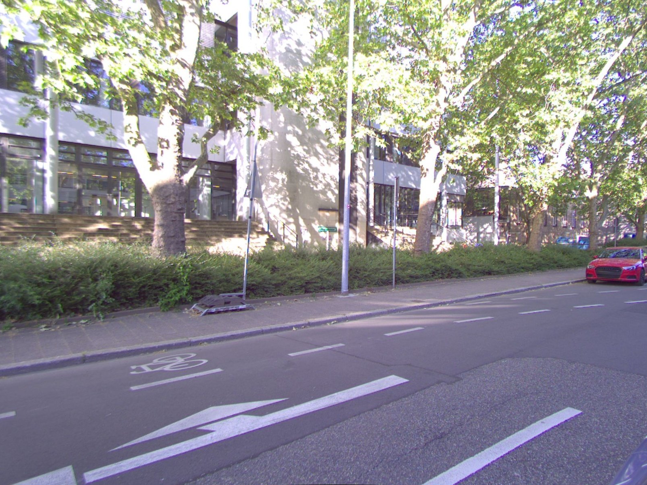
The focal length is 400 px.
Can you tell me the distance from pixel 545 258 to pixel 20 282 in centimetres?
1932

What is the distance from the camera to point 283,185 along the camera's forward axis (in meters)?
19.1

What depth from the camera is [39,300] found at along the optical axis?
6.58m

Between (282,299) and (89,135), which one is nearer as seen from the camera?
(282,299)

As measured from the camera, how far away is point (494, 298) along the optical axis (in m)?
10.9

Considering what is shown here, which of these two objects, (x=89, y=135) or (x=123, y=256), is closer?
(x=123, y=256)

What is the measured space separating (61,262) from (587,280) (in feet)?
57.9

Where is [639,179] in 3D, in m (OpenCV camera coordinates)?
(20.45, -3.90, 25.27)

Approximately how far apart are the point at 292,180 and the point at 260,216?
7.50ft

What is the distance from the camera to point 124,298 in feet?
24.8

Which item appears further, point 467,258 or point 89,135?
point 89,135

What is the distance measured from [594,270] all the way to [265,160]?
14571 millimetres

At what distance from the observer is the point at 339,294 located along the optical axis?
10518mm

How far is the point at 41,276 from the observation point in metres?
6.89

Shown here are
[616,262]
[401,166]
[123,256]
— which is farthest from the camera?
[401,166]

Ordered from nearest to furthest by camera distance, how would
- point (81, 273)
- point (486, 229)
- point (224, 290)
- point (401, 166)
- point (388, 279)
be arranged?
point (81, 273) → point (224, 290) → point (388, 279) → point (401, 166) → point (486, 229)

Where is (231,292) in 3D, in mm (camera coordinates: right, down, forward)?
(-2027, 1050, 8960)

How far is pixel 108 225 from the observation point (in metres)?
14.6

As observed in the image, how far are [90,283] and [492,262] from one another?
14328 millimetres

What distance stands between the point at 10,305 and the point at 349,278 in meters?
7.51

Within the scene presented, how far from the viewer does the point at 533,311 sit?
8.56 metres

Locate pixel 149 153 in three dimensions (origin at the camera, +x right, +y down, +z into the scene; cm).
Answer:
(-388, -191, 907)

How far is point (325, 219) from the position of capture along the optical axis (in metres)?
20.5
